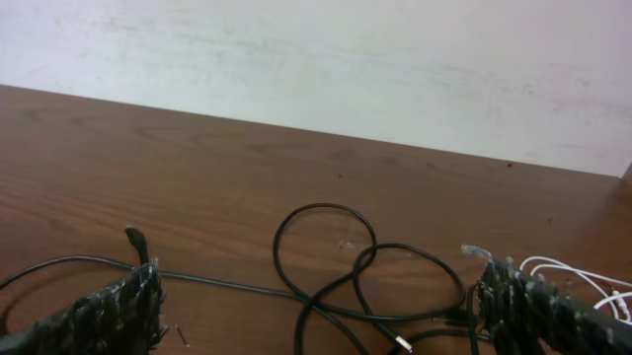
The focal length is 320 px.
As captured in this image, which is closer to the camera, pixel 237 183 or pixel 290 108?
pixel 237 183

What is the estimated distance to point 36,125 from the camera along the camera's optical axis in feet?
1.63

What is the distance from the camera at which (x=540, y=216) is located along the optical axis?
45.9 centimetres

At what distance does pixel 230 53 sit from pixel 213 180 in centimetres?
25.0

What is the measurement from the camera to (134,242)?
0.32 m

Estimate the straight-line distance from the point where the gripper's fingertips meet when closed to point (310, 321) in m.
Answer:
0.20

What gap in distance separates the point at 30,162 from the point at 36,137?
7.8cm

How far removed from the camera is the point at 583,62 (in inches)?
20.54

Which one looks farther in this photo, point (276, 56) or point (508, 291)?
point (276, 56)

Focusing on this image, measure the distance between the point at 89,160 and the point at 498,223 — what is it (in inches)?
22.18

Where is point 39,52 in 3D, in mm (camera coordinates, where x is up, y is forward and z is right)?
(228, 584, -505)

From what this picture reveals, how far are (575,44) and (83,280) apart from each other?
72.9 cm

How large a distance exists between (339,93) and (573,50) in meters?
0.38

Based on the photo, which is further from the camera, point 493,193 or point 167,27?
point 167,27

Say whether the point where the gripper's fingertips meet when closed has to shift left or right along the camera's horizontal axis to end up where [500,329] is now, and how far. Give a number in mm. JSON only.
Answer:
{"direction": "right", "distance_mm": 47}

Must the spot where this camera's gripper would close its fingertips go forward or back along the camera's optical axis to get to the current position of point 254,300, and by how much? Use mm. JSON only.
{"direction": "forward", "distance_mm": 186}

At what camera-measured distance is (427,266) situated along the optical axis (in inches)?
13.49

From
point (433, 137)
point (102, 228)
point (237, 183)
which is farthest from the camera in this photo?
point (433, 137)

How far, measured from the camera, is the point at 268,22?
52.2cm

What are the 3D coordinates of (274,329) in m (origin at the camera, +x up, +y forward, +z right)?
(-0.125, 0.259, -0.032)

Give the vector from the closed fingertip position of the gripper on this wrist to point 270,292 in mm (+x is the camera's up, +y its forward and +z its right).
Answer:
(-70, 194, -39)

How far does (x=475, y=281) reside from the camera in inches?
13.12

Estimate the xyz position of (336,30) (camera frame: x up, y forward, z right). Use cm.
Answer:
(23.9, 52.1, 3.8)

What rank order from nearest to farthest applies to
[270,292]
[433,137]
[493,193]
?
[270,292], [493,193], [433,137]

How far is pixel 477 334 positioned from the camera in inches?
10.88

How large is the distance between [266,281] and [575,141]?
0.62 m

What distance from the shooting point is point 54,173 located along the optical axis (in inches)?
15.72
